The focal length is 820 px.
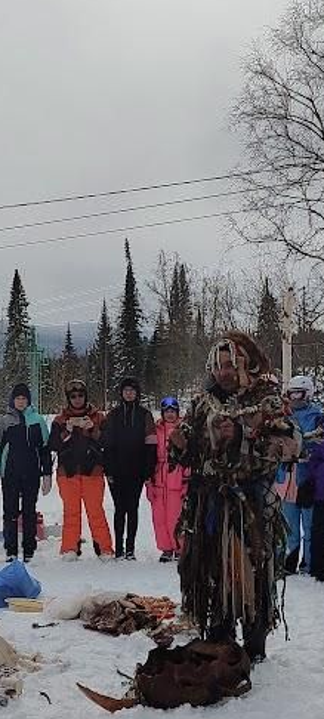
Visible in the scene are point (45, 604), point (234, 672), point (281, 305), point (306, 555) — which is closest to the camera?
point (234, 672)

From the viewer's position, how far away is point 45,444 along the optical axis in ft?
29.1

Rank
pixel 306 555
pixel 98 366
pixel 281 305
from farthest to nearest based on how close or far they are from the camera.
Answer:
pixel 98 366, pixel 281 305, pixel 306 555

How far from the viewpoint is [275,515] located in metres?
4.66

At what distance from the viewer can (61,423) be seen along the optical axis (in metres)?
8.72

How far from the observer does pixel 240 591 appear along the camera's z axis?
4.44 meters

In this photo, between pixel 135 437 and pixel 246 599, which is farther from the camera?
pixel 135 437

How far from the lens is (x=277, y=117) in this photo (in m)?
18.2

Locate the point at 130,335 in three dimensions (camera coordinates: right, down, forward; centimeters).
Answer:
(-213, -158, 5576)

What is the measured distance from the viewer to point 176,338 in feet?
172

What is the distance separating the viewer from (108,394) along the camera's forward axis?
5998cm

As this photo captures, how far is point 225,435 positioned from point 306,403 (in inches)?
151

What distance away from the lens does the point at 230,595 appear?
14.6 feet

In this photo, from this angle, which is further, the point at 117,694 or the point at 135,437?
the point at 135,437

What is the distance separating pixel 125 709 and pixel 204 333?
48.0 m

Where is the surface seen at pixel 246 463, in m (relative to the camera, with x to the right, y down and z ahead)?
(0.47, 0.58, 4.54)

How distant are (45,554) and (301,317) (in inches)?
499

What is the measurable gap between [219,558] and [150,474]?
424 cm

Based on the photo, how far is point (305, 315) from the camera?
19288 mm

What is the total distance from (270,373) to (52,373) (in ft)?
159

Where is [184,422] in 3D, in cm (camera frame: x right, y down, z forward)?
(13, 37, 472)

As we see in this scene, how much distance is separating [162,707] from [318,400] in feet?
17.0

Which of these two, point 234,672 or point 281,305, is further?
point 281,305
